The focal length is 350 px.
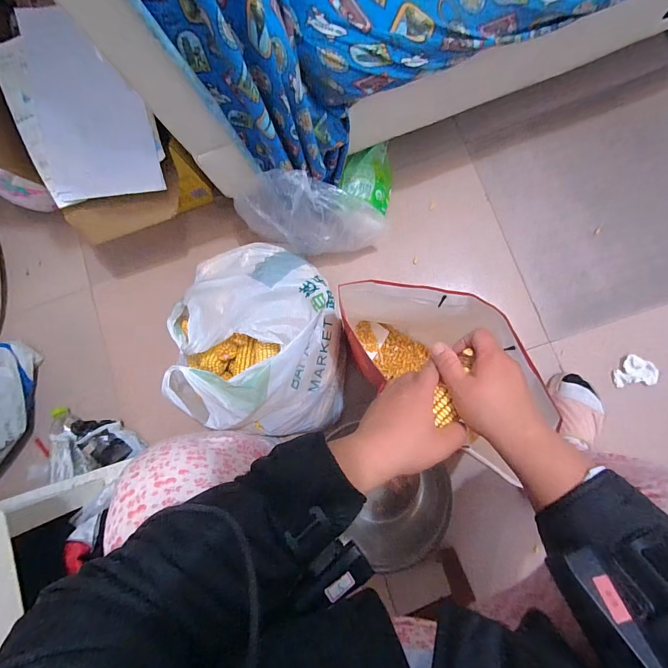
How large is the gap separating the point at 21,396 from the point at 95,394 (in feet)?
0.471

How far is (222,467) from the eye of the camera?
36.1 centimetres

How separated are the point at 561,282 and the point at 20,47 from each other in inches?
43.80

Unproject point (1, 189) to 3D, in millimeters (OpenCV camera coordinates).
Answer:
(-760, -330, 798)

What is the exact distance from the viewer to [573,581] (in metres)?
0.235

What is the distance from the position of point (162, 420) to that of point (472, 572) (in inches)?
30.46

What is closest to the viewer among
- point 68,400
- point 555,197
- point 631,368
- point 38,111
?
point 38,111

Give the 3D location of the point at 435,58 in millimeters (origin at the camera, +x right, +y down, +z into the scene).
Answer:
(143, -386, 489)

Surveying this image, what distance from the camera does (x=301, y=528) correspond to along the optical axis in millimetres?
273

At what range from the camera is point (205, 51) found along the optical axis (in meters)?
0.422

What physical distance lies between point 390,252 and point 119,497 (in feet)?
2.274

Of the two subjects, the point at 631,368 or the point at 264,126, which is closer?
the point at 264,126

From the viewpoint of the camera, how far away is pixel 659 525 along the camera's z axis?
0.817 ft

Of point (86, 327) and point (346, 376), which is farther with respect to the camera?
point (86, 327)

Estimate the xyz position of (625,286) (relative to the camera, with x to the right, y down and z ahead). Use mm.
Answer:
(623, -102, 746)

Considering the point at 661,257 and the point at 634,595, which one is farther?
the point at 661,257

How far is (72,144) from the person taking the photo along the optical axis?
65.3 centimetres

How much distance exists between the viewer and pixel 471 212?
0.819 metres

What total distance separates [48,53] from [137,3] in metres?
0.420

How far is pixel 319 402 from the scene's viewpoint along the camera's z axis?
69.5 cm

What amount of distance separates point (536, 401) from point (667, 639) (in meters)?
0.280

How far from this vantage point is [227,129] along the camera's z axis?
531mm

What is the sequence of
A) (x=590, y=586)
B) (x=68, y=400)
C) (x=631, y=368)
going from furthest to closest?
(x=68, y=400), (x=631, y=368), (x=590, y=586)
